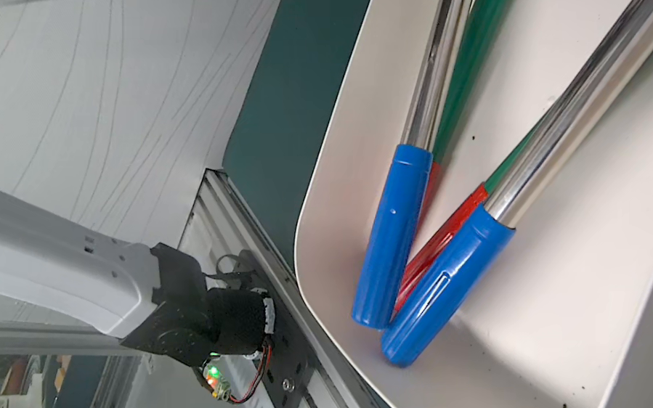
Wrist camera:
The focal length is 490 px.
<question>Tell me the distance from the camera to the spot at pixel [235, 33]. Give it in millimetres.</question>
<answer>678 mm</answer>
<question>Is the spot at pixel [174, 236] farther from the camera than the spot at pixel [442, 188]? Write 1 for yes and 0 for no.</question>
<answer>1</answer>
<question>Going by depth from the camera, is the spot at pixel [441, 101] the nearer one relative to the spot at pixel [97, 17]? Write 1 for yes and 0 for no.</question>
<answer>1</answer>
